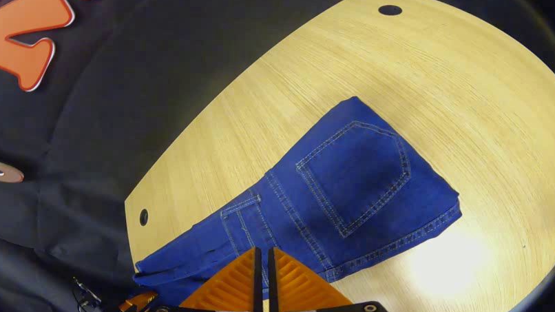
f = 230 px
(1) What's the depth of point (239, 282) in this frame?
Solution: 9.7 cm.
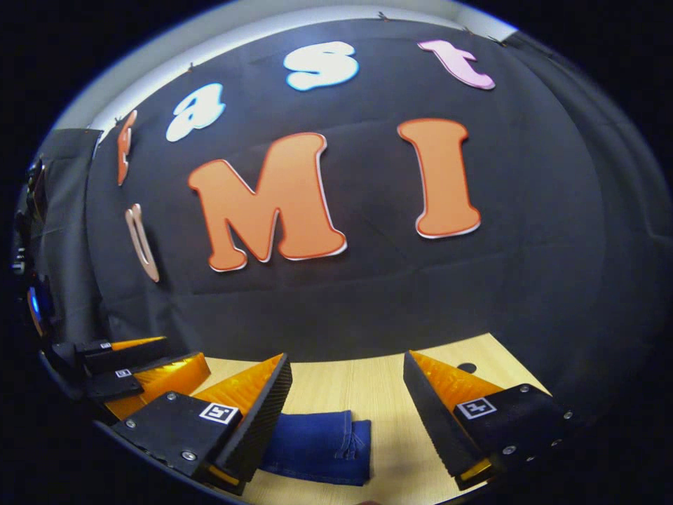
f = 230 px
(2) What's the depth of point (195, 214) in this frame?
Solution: 47.5 cm.
